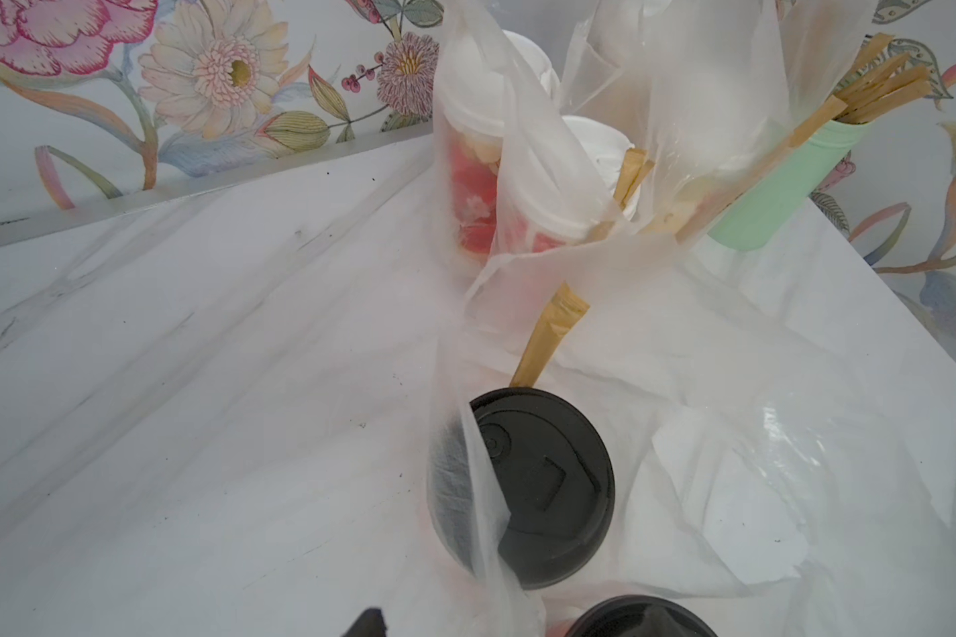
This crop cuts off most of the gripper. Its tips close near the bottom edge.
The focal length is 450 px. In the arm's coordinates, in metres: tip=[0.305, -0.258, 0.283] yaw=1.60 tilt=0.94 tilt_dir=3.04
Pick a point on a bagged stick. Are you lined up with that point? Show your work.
Bagged stick: pixel (551, 336)
Spot straight below the gripper: (455, 622)
Offset right in the image ≈ 0.026 m
Offset up in the image ≈ 0.106 m
Image right, in the arm's axes = (cos(yaw), sin(yaw)) = (cos(1.60), sin(1.60)) = (-0.029, 1.000)
Image up, in the arm's axes = (-sin(yaw), cos(yaw)) = (-1.000, -0.029)
Move = offset right * image right + offset up * image up = 0.026 * (-0.029, 1.000) + 0.106 * (-1.000, -0.029) = (-0.107, 0.023) m
Goal = tip + move = (0.305, -0.258) + (-0.107, 0.023) = (0.198, -0.235) m
Distance to move = sqrt((-0.107)^2 + 0.023^2) = 0.109 m
Lined up (within 0.02 m)? 0.109 >= 0.02, so no
